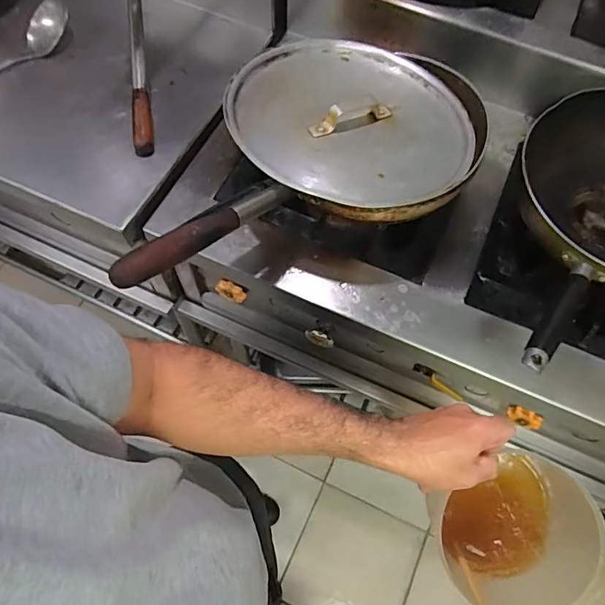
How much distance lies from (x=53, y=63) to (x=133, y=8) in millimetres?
172

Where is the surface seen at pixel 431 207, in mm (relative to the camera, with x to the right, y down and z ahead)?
(155, -114, 572)

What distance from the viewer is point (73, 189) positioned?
2.153 feet

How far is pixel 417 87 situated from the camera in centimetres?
65.7

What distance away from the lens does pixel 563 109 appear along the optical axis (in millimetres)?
615

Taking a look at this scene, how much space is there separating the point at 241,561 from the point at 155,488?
10.1 centimetres

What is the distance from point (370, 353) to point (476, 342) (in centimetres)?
18.9

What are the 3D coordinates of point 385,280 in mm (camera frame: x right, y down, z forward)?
(110, -29, 621)

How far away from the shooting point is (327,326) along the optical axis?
0.714 metres

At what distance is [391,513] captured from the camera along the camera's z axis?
1246 millimetres

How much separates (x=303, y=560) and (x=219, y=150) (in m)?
1.016

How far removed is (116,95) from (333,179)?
15.94 inches

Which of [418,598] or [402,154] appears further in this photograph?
[418,598]

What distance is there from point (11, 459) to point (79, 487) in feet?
0.126

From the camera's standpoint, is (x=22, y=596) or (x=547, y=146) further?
(x=547, y=146)

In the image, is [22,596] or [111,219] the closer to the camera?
[22,596]

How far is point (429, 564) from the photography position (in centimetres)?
118.3

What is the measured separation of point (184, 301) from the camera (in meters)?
0.870

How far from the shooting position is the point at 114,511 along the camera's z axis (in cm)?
24.2

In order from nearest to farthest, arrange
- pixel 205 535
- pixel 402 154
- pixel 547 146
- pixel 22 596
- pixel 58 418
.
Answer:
pixel 22 596 → pixel 58 418 → pixel 205 535 → pixel 402 154 → pixel 547 146

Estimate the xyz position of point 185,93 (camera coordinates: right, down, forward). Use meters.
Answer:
(-0.188, -0.336, 0.780)

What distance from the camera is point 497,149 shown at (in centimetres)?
71.9

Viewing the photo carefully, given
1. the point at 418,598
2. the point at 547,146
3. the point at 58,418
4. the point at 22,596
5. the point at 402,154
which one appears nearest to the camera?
the point at 22,596
